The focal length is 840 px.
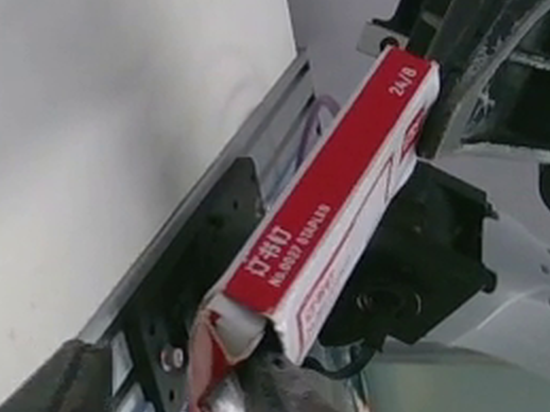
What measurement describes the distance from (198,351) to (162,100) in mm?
314

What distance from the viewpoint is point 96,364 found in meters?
0.12

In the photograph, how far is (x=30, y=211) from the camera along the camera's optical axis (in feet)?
1.03

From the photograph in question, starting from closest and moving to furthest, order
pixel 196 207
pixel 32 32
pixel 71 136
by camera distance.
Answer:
pixel 32 32 → pixel 71 136 → pixel 196 207

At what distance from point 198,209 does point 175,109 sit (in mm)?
58

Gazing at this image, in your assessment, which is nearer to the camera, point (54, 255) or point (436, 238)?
point (54, 255)

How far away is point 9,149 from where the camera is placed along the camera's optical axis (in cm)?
30.5

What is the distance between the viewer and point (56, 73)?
1.115 ft

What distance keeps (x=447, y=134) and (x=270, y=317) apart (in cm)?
6.6

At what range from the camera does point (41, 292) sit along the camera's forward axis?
0.32 metres

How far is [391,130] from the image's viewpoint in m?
0.16

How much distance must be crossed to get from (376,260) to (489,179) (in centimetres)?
34.8

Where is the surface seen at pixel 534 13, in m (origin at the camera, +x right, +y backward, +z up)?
(0.055, -0.190, 0.041)

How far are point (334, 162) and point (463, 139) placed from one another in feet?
0.17

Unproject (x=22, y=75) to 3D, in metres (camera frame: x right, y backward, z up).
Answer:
(-0.098, -0.316, 0.051)

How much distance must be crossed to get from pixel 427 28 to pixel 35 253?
0.17 meters

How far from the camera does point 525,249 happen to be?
1.437 feet

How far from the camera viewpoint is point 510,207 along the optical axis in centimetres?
72.5

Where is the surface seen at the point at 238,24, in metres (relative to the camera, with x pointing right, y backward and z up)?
(-0.025, -0.560, 0.119)

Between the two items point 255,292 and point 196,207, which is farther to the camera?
point 196,207

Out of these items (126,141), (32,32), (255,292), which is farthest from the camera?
(126,141)

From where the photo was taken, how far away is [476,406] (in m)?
0.90

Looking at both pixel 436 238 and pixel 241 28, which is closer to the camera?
pixel 436 238
